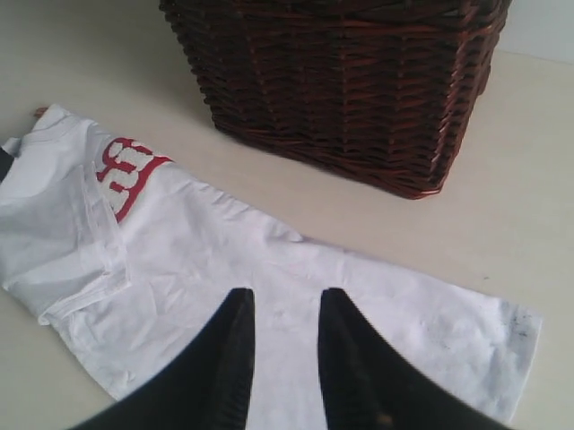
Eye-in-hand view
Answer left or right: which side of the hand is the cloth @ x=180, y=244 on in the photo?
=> left
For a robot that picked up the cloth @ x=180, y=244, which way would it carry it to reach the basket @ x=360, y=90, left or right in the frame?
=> right
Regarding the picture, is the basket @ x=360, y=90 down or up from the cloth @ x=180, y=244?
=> up
